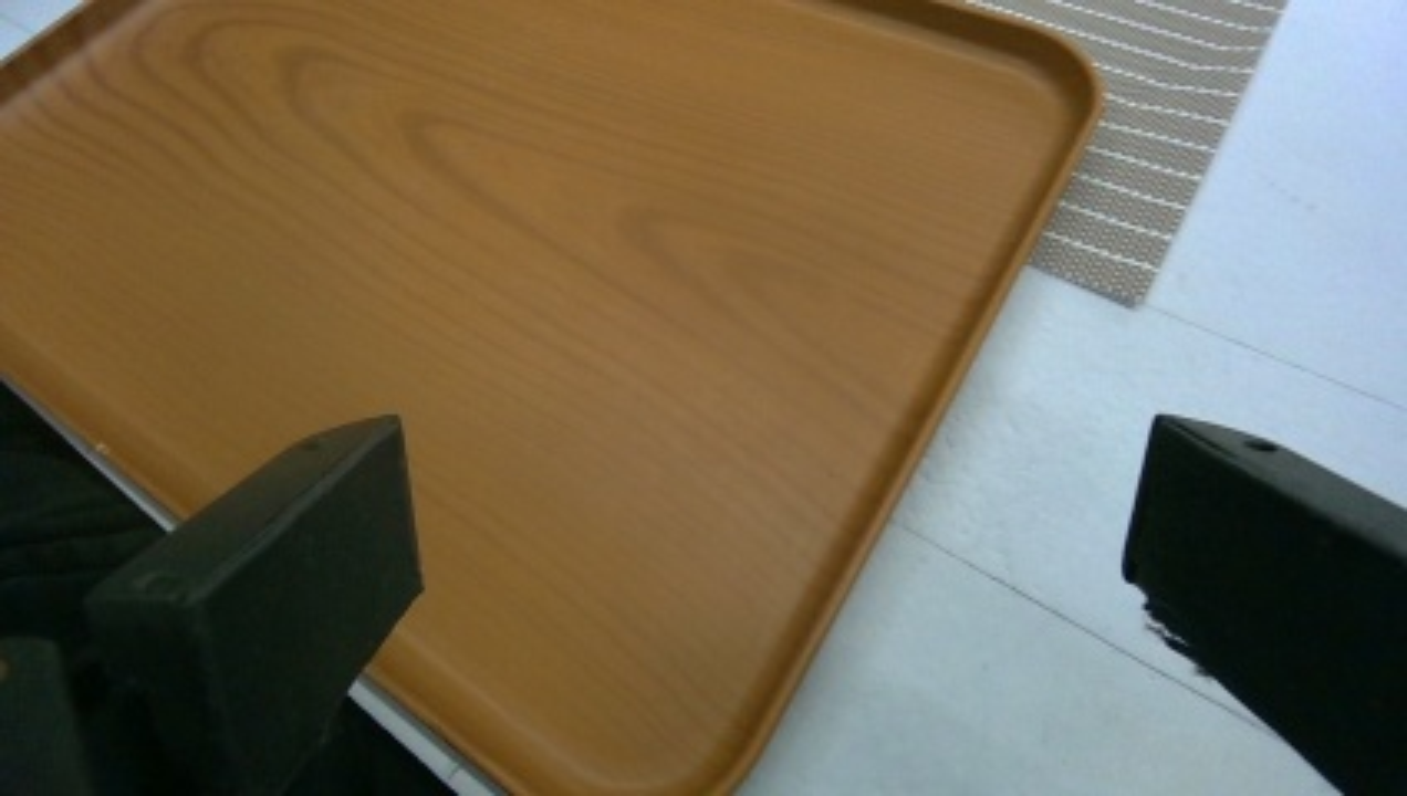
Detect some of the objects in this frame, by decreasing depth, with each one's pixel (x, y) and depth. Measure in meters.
- gray woven placemat: [1173, 71], 0.237 m
- brown wooden tray: [665, 310], 0.211 m

